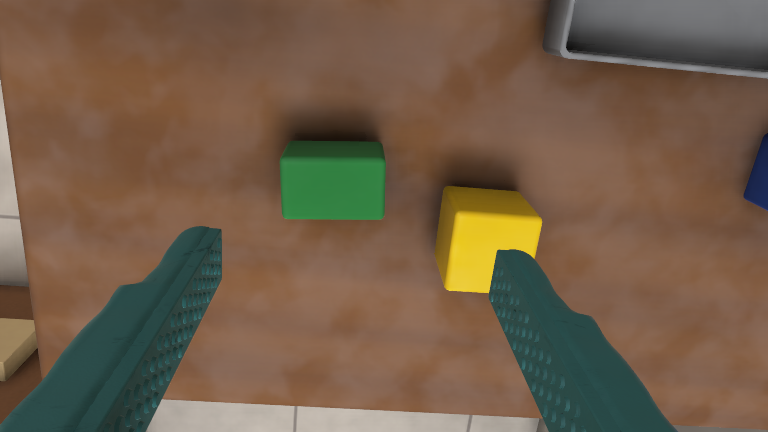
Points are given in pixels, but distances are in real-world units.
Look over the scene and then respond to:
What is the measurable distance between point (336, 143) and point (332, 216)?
42mm

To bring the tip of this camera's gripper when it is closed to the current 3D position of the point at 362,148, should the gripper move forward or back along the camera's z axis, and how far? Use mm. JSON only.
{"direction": "forward", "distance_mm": 120}

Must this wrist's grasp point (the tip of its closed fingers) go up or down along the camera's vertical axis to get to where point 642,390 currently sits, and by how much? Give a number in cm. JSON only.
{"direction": "down", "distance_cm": 1.9}

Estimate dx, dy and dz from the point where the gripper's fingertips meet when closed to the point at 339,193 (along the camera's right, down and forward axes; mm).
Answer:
(-15, -26, 108)

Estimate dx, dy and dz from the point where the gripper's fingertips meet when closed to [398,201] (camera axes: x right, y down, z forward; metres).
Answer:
(0.016, -0.023, 0.151)

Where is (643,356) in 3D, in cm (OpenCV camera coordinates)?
(17.0, 9.2, 36.4)

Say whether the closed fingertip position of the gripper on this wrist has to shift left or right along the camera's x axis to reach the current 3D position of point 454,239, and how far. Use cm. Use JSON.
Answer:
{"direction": "right", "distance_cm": 4.3}

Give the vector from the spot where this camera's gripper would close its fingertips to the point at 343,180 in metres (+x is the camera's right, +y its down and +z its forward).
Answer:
(-0.013, -0.032, 0.106)

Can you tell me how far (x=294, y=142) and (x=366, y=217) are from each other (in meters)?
0.06

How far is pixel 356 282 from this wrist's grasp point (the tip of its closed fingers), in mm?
170

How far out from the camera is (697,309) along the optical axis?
0.35 meters

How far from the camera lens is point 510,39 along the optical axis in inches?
11.41

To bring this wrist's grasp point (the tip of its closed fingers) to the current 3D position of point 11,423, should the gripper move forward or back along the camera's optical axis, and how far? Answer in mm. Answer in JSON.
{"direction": "back", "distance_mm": 85}

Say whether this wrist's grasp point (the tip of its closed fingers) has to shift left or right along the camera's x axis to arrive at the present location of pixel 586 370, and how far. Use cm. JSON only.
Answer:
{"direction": "right", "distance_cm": 4.7}

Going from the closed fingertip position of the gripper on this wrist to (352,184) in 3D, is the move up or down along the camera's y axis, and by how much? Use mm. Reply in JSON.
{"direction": "up", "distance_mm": 30}

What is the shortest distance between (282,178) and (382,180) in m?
0.05

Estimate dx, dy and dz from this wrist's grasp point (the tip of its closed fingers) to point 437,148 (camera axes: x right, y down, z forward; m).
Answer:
(0.037, -0.052, 0.141)

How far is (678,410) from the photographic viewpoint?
0.38 metres

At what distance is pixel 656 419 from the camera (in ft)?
0.32

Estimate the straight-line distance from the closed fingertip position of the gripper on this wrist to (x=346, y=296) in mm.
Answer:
175
